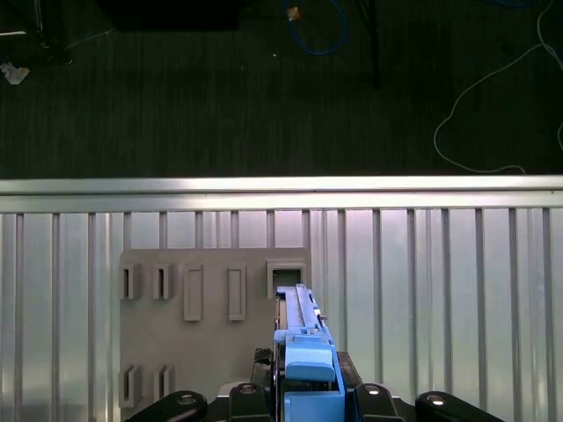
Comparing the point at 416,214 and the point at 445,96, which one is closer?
the point at 416,214

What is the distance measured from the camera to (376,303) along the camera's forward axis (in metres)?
0.392

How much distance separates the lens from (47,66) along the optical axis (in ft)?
3.898

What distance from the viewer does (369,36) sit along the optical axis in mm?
1239

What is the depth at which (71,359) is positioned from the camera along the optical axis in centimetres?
37.9

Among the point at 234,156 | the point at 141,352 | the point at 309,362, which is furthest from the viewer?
the point at 234,156

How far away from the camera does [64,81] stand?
3.902 feet

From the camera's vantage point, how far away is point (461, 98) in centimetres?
124.9

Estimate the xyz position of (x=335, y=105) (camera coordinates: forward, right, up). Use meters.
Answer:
(1.224, 0.189, 0.386)

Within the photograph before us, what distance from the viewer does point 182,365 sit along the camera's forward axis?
1.229 ft

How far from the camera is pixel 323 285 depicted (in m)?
0.390

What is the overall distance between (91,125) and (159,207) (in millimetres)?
1000

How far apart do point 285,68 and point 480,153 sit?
0.764 m

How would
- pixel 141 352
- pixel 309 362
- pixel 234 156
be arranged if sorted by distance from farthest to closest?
1. pixel 234 156
2. pixel 141 352
3. pixel 309 362

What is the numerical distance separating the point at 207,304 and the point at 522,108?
54.85 inches

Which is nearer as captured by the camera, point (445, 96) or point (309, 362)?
point (309, 362)

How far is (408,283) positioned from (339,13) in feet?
3.822

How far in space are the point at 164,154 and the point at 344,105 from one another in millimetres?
650

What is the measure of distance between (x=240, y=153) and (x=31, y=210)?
0.855 metres

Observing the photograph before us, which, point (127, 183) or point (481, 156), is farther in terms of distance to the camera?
point (481, 156)

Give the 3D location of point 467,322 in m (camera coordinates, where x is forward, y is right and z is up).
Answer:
(0.394, 0.212, -0.122)

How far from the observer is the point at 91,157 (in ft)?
3.882

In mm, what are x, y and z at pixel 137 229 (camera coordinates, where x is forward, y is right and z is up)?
(385, -160, -15)
